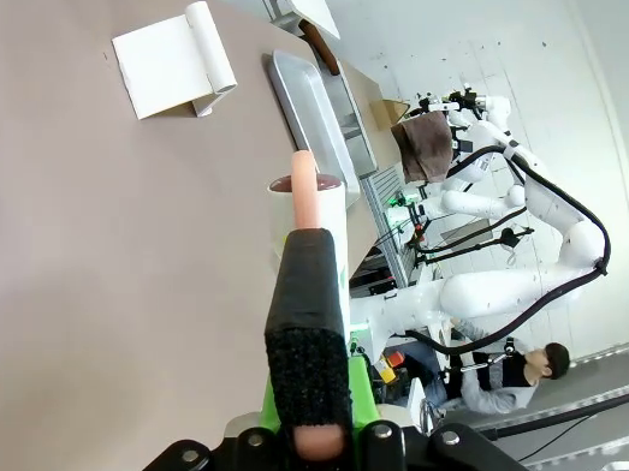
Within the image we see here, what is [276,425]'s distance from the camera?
11.1cm

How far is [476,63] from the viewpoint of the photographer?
370.6 cm

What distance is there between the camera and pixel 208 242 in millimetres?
489

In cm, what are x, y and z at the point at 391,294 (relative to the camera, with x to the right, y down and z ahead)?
(20.3, 15.5, 112.0)

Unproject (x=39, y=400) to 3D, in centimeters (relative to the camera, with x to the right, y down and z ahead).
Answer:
(-18.9, 10.8, 24.0)

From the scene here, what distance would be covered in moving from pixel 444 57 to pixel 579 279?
136.89 inches

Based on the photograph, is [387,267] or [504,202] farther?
[387,267]

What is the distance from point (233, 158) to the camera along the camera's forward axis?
0.599 metres

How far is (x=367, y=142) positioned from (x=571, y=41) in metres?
2.672

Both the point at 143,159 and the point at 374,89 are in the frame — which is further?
the point at 374,89

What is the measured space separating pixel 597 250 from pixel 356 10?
3880 mm

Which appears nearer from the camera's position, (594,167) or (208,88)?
(208,88)

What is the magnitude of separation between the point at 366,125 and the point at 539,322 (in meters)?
2.923

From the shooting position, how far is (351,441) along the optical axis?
105mm

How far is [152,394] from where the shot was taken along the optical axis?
1.116 feet

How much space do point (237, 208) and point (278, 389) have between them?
48.6cm

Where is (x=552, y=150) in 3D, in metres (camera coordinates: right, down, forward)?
(2.193, -0.830, 3.575)

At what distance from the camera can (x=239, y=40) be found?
74.2 cm

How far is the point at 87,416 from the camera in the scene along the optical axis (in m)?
0.272

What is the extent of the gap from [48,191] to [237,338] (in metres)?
0.270

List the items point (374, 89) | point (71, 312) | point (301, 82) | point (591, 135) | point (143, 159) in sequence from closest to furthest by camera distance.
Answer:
point (71, 312) < point (143, 159) < point (301, 82) < point (374, 89) < point (591, 135)

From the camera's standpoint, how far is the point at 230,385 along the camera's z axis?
0.443 metres

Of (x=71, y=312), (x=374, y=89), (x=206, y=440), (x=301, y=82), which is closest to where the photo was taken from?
(x=71, y=312)
